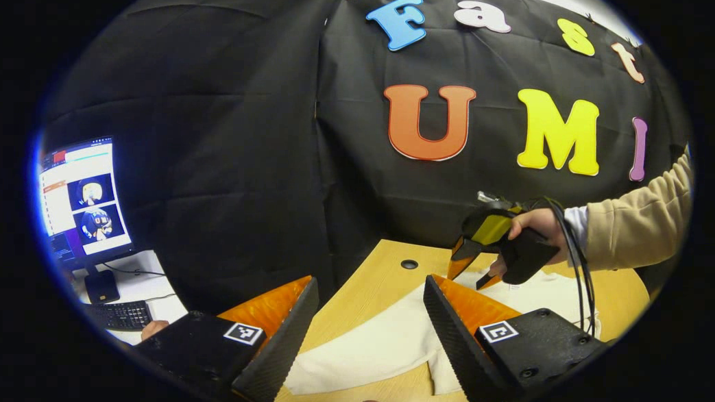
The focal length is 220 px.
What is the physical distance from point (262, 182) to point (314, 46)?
648mm

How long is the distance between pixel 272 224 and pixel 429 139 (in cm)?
64.2

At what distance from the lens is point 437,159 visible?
2.189 ft

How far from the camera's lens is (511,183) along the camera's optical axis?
565mm

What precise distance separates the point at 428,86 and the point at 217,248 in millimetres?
957

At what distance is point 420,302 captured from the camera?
43.5 cm

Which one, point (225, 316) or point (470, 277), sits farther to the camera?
point (470, 277)

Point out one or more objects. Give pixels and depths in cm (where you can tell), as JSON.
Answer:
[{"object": "cream garment", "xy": [376, 345], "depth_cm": 32.1}, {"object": "monitor", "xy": [82, 201]}, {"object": "wooden table", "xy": [376, 273], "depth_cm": 57.5}, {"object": "keyboard", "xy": [118, 314]}, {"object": "black cable", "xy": [578, 266]}, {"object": "beige sleeve", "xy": [636, 222]}]

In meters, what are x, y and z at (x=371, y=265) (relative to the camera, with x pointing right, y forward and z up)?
(0.038, 0.619, -0.215)

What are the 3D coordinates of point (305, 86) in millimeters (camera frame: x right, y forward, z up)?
(-205, 704, 482)

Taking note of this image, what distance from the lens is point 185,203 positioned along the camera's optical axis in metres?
0.531

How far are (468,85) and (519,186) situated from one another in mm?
412

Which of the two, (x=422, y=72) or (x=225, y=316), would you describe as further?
(x=422, y=72)

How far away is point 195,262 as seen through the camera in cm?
59.0

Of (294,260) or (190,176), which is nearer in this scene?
(190,176)

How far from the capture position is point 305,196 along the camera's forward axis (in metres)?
0.820

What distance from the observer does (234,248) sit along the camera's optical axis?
2.217 feet

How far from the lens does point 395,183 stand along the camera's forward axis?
75.1 centimetres
